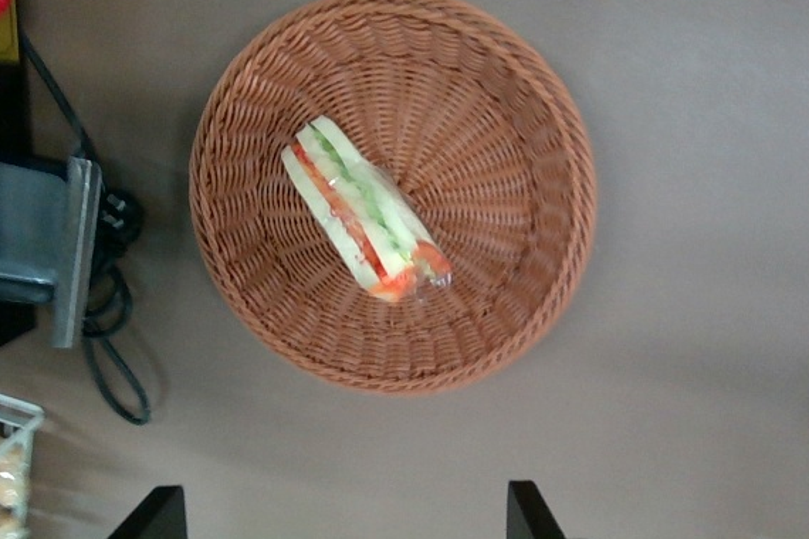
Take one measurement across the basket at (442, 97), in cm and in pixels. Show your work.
Physical size ≈ 28.8 cm
Edges: (190, 191), (595, 191)
Apparent size = 595 - 190 = 405 px
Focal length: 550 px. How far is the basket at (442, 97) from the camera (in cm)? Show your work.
Distance = focal length * physical size / apparent size = 550 * 28.8 / 405 = 39.1 cm
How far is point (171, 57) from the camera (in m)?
0.413
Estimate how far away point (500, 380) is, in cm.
49.7
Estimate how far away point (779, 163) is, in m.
0.413
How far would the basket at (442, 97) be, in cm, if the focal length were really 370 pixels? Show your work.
Distance = focal length * physical size / apparent size = 370 * 28.8 / 405 = 26.3 cm
